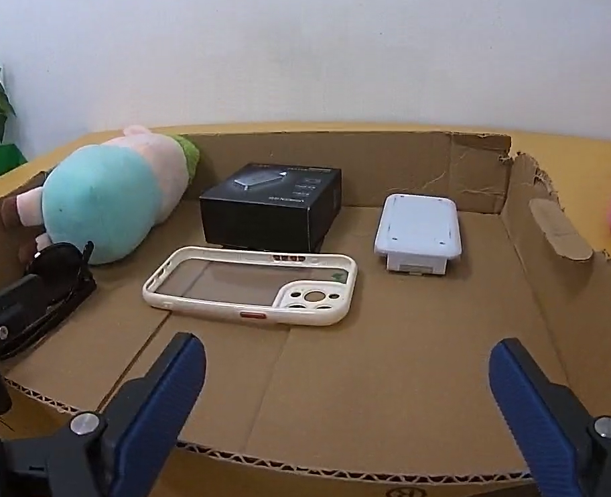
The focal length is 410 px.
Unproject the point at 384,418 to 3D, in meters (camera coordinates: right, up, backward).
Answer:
(0.038, -0.085, -0.191)

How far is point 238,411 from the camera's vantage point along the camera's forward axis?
0.660 ft

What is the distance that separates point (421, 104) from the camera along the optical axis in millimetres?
802

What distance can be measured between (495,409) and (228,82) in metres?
0.851

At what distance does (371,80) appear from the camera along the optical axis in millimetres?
798

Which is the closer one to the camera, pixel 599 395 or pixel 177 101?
pixel 599 395

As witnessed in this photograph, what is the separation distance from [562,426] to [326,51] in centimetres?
84.5

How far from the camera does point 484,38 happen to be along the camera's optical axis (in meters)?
0.705

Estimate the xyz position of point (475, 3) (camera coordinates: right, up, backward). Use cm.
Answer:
(33.4, 49.6, -67.3)

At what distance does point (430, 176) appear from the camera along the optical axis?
0.396 meters

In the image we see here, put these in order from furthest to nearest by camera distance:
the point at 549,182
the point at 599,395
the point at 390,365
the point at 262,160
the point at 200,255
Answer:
the point at 262,160, the point at 200,255, the point at 549,182, the point at 390,365, the point at 599,395

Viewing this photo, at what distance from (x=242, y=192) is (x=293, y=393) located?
19.0 cm

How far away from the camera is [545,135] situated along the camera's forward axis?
0.736 metres

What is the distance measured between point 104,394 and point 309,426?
119mm

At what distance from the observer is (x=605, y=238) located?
0.340 meters

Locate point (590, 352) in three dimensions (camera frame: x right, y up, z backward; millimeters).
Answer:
(149, -58, -175)

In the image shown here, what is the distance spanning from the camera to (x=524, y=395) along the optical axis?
0.270 feet

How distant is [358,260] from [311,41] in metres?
0.631

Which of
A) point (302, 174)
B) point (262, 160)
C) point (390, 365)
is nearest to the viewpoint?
point (390, 365)

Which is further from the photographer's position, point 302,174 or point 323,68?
point 323,68

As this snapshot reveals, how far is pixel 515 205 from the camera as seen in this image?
1.124 ft

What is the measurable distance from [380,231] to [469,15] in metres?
0.649

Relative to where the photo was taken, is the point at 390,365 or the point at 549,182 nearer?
the point at 390,365
